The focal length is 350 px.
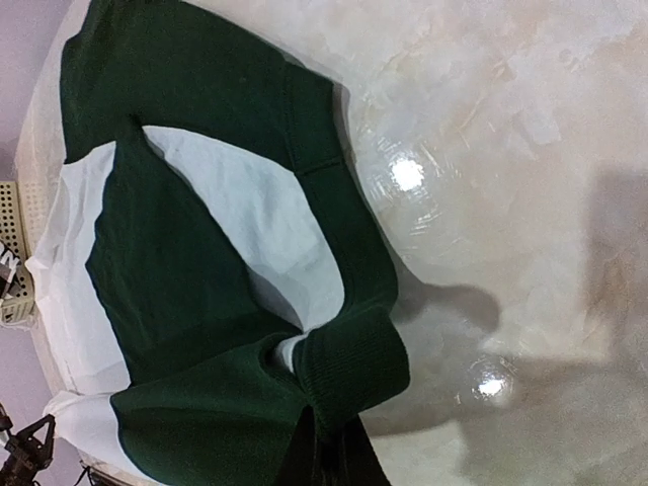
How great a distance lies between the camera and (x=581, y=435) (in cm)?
10.8

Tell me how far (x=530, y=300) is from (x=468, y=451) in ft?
0.265

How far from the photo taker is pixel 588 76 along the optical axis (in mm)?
96

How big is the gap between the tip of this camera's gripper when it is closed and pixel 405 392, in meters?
0.070

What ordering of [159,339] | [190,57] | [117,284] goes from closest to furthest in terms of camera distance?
[190,57] < [159,339] < [117,284]

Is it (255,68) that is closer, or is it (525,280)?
(525,280)

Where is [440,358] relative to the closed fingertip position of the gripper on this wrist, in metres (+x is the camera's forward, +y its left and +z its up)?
(0.047, -0.049, 0.001)

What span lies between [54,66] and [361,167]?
1.771 ft

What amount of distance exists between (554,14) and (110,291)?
367 mm

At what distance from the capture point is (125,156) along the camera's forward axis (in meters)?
0.234

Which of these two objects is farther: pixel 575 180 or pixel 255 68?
pixel 255 68

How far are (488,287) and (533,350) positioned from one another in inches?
1.34

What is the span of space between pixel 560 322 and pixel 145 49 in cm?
31.3

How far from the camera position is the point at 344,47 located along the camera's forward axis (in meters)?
0.145

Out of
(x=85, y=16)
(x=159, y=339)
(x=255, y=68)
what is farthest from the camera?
(x=85, y=16)

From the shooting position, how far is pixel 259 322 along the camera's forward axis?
0.588 ft

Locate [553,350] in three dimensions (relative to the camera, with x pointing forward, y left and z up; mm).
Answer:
(115, -93, -44)

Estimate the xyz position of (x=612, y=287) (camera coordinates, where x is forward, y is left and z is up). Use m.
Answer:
(0.101, -0.111, -0.018)

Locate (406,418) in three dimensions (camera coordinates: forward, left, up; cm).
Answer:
(15.1, -3.9, -8.6)

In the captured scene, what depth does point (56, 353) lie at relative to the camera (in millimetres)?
469

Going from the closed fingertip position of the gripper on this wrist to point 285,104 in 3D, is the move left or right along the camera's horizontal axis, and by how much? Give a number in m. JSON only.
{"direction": "left", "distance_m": 0.020}

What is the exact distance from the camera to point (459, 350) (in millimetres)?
136

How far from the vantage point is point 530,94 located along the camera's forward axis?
10.9 cm

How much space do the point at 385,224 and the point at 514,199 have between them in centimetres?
5.6

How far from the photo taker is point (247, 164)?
0.568ft

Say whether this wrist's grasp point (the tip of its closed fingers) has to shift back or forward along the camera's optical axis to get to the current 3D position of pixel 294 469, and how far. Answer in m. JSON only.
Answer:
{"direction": "back", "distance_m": 0.030}

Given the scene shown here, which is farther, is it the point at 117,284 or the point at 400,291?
the point at 117,284
